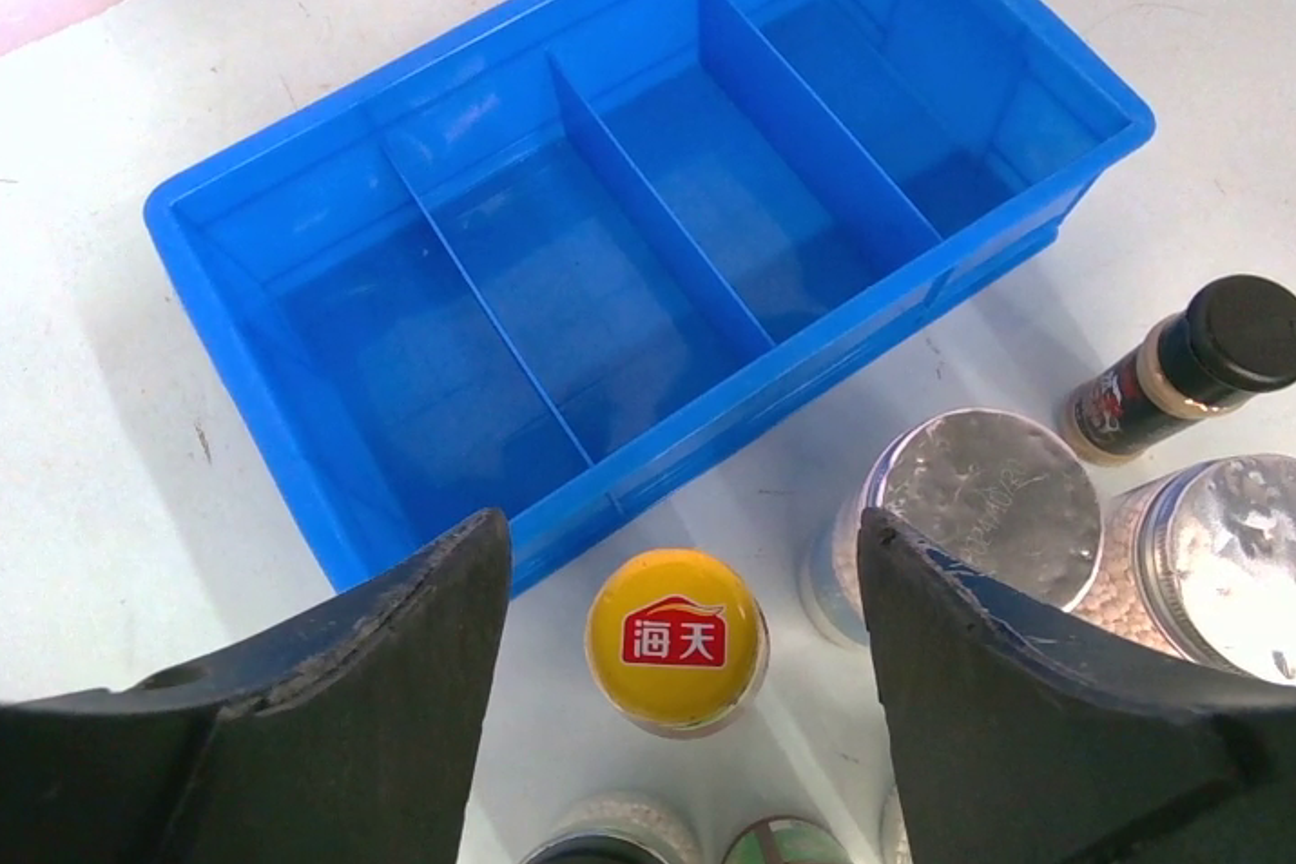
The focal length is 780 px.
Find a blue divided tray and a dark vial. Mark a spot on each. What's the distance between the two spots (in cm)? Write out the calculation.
Blue divided tray: at (560, 250), depth ≈ 37.6 cm
Dark vial: at (1228, 350), depth ≈ 24.7 cm
Offset in the image plane ≈ 24.3 cm
Depth offset = 37.6 - 24.7 = 12.9 cm
Distance = √(offset in the image plane² + depth offset²) = √(24.3² + 12.9²) = 27.5 cm
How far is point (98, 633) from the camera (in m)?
0.330
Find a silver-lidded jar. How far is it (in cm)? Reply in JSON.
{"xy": [977, 475], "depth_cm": 19.3}
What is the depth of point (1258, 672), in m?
0.180
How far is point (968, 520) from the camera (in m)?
0.190
